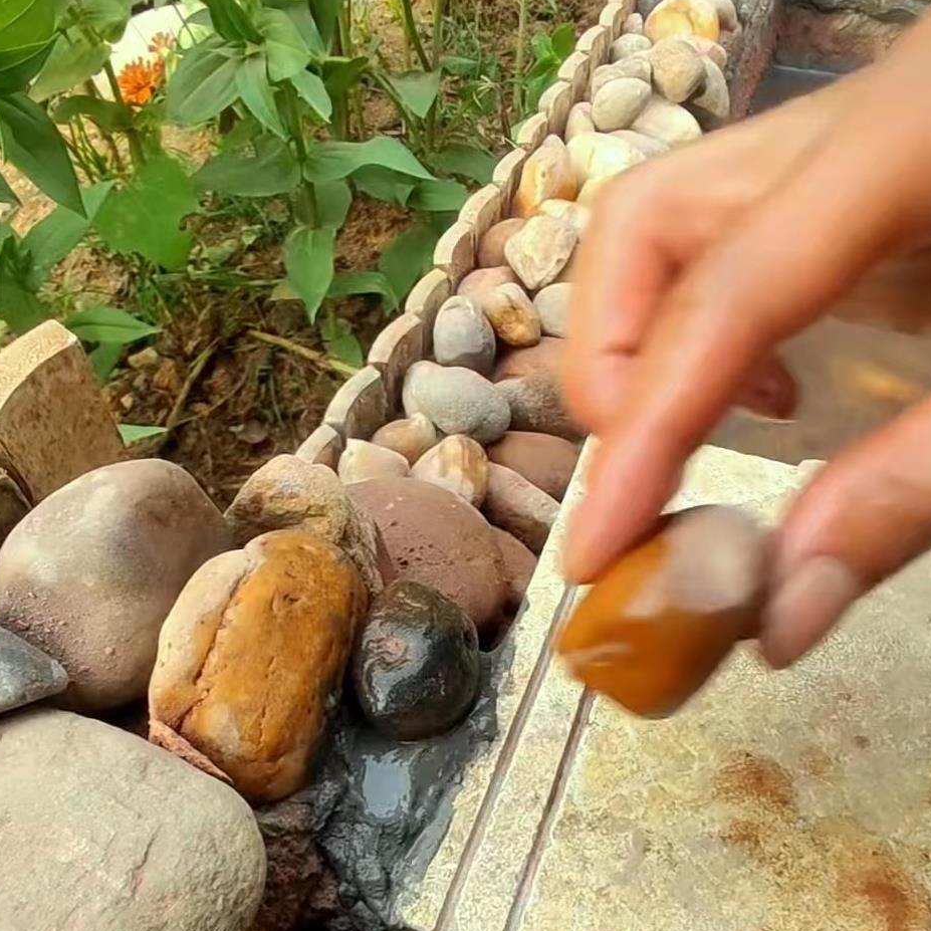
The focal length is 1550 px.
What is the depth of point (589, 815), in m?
0.470
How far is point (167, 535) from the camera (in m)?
0.456
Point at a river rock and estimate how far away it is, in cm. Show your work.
Position in the image: (259, 657)
Edge pixels: (221, 771), (363, 482)
Size in the image = sqrt((363 - 221)^2 + (771 - 482)^2) = 322 px
Actual size: about 9.2 cm
Distance from the camera = focal length * actual size / size in the image = 1550 * 9.2 / 322 = 44.3 cm
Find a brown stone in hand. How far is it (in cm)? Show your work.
Position in the image: (669, 612)
Edge pixels: (593, 692), (753, 521)
Size in the image = sqrt((753 - 593)^2 + (692 - 521)^2) = 234 px
Actual size: about 5.0 cm
Distance from the camera = focal length * actual size / size in the image = 1550 * 5.0 / 234 = 33.1 cm
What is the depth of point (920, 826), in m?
0.457
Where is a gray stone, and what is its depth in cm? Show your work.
Position in the image: (106, 571)
Edge pixels: (53, 655), (175, 468)
Size in the image = sqrt((175 - 53)^2 + (655 - 468)^2) = 223 px
Actual size: about 6.4 cm
Distance from the camera = focal length * actual size / size in the image = 1550 * 6.4 / 223 = 44.5 cm
